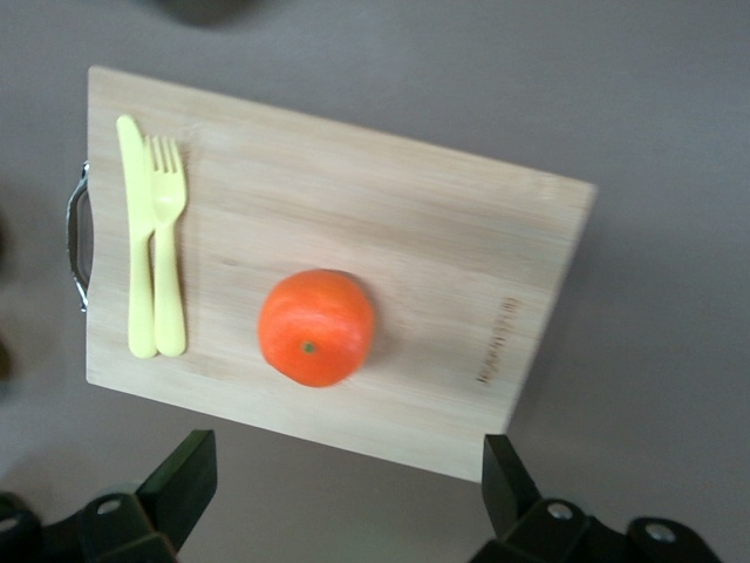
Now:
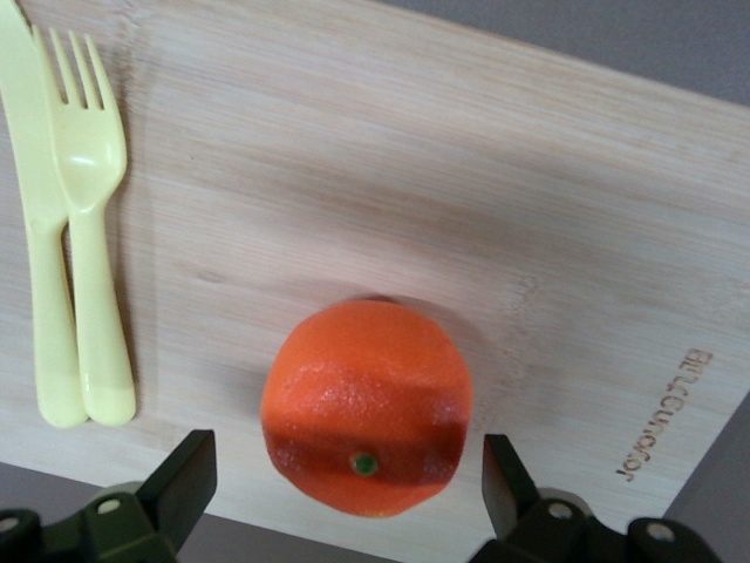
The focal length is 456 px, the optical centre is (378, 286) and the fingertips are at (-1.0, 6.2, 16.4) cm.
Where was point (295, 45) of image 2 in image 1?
[274, 138]
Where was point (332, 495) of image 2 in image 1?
[294, 371]
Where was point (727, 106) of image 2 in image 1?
[499, 162]
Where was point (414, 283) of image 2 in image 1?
[343, 262]
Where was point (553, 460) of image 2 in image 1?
[437, 373]
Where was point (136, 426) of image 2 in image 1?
[185, 358]
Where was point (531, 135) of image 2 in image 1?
[398, 179]
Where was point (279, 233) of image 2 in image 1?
[268, 236]
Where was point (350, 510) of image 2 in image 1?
[306, 380]
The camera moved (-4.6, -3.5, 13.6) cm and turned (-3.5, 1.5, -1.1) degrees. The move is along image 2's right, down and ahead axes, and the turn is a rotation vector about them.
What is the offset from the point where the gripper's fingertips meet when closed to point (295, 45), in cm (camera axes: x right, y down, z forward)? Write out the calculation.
Match in image 1: (274, 138)
Lens distortion: small
Corrected for the turn = (274, 138) rotated by (3.5, -1.5, 1.1) degrees = (262, 103)
Disparity in y = 103 - 45 = 58 px
Pixels from centre = 103 - 286 = -183 px
Depth = (focal length * move down - pixels from centre * move ahead) / disparity = (456 * (-3.5) - (-183) * 13.6) / 58 = (-1596 - (-2488.8)) / 58 = 892.8 / 58 = 15.4 cm
Right of the camera = (x - centre x) * depth / focal length = (295 - 378) * 15.4 / 456 = -2.8 cm
Down from the camera = (y - centre y) * depth / focal length = (45 - 286) * 15.4 / 456 = -8.1 cm
Offset = (right, down, depth) - fingertips = (-2.8, -8.1, 15.4) - (-1.0, 6.2, 16.4) = (-1.8, -14.3, -1.0) cm
Between the fingers? no
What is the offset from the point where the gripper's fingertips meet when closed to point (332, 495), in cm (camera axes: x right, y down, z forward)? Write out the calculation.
Match in image 1: (294, 371)
Lens distortion: small
Corrected for the turn = (294, 371) rotated by (3.5, -1.5, 1.1) degrees = (281, 341)
Disparity in y = 341 - 495 = -154 px
Pixels from centre = 341 - 286 = 55 px
Depth = (focal length * move down - pixels from centre * move ahead) / disparity = (456 * (-3.5) - 55 * 13.6) / (-154) = (-1596 - 748) / (-154) = -2344 / (-154) = 15.2 cm
Right of the camera = (x - centre x) * depth / focal length = (332 - 378) * 15.2 / 456 = -1.5 cm
Down from the camera = (y - centre y) * depth / focal length = (495 - 286) * 15.2 / 456 = 7.0 cm
Offset = (right, down, depth) - fingertips = (-1.5, 7.0, 15.2) - (-1.0, 6.2, 16.4) = (-0.5, 0.8, -1.2) cm
Between the fingers? yes
